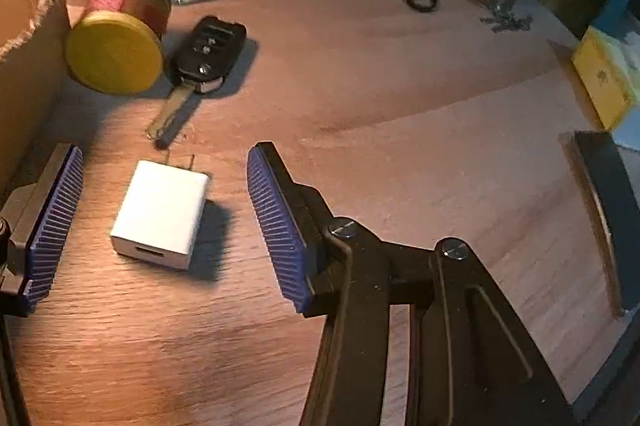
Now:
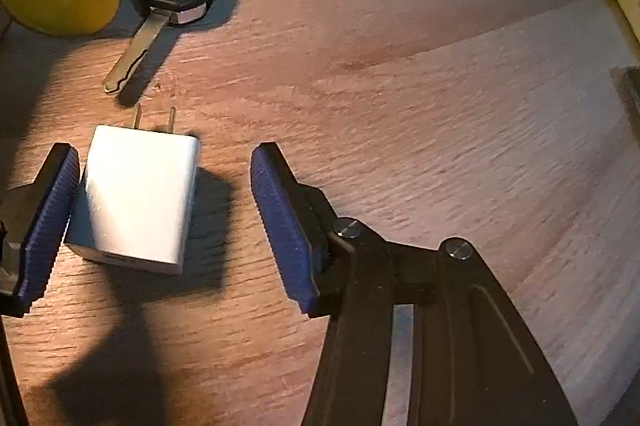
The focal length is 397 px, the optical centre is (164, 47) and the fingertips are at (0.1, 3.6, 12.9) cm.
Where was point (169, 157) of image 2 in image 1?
[188, 188]
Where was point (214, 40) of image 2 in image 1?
[227, 105]
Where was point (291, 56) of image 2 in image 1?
[283, 120]
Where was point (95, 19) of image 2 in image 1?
[139, 84]
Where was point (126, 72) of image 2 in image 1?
[163, 125]
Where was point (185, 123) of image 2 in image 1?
[202, 163]
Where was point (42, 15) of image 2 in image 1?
[98, 77]
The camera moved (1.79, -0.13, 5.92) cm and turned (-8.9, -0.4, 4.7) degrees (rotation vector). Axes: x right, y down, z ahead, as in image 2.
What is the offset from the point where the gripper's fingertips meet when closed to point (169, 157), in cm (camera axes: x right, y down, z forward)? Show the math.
Match in image 1: (188, 188)
Lens distortion: too large to triangulate
Estimated depth ≈ 11.0 cm
Right of the camera = (x - centre x) × depth / focal length = (169 - 164) × 11.0 / 397 = 0.1 cm
Down from the camera = (y - centre y) × depth / focal length = (157 - 47) × 11.0 / 397 = 3.0 cm
From the fingertips = (right, down, depth) - fingertips = (0.1, 3.0, 11.0) - (0.1, 3.6, 12.9) = (0.0, -0.6, -1.9) cm
Would closing now pinch that exact spot? yes
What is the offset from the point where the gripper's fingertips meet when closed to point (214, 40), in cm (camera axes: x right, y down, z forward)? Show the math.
Match in image 1: (227, 105)
Lens distortion: small
Without the rotation = (227, 105) rotated by (8.9, 0.4, -4.7) degrees = (231, 38)
Shift in x = 231 - 214 = 17 px
Pixels from centre = 231 - 164 = 67 px
Depth = (focal length × move right - pixels from centre × move ahead) / shift = (397 × 1.79 - 67 × 5.92) / 17 = (710.63 - 396.64) / 17 = 313.99 / 17 = 18.5 cm
Right of the camera = (x - centre x) × depth / focal length = (214 - 164) × 18.5 / 397 = 2.3 cm
Down from the camera = (y - centre y) × depth / focal length = (40 - 47) × 18.5 / 397 = -0.3 cm
From the fingertips = (right, down, depth) - fingertips = (2.3, -0.3, 18.5) - (0.1, 3.6, 12.9) = (2.2, -3.9, 5.6) cm
Would closing now pinch that exact spot? no
